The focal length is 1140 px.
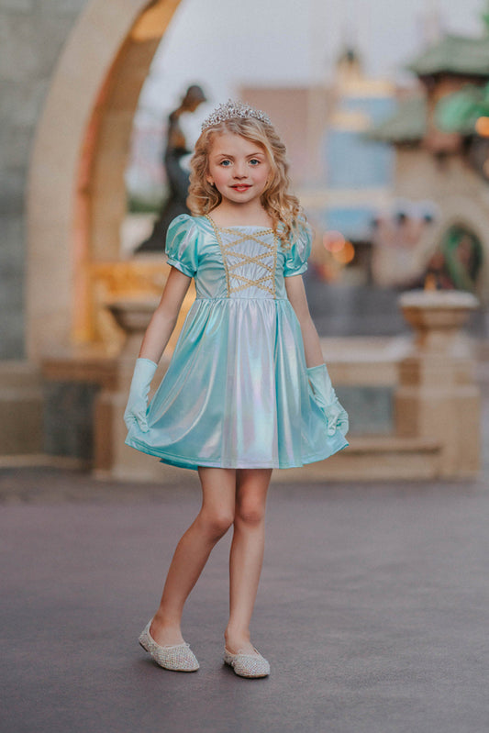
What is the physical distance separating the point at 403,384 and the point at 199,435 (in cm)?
508

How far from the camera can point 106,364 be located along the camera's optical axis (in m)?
7.95

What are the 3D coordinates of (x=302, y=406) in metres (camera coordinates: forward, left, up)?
(3.53, -0.18, -0.12)

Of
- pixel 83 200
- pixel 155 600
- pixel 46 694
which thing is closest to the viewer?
pixel 46 694

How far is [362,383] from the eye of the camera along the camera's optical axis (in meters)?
8.32

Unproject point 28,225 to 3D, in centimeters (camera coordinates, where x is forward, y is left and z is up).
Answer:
(866, 164, 107)

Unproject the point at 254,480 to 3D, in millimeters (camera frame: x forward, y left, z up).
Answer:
(3455, -31, -345)

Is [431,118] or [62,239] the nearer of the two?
[62,239]

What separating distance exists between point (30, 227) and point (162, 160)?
5.89 feet

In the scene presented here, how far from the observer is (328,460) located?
7.79 metres

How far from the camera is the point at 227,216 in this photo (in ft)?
11.6

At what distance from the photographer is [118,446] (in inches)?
303

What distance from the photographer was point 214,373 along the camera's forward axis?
339 cm

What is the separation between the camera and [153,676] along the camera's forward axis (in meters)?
3.41

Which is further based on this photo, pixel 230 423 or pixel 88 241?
pixel 88 241

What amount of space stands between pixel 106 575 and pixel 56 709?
1670 millimetres

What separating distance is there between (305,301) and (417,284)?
2423 cm

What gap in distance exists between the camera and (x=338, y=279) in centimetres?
4016

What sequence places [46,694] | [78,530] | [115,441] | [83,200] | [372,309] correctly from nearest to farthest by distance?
1. [46,694]
2. [78,530]
3. [115,441]
4. [83,200]
5. [372,309]

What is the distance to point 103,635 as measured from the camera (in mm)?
3861

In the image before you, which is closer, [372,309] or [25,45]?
[25,45]

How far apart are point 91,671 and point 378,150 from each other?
46.9 m

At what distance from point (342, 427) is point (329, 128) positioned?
152 feet
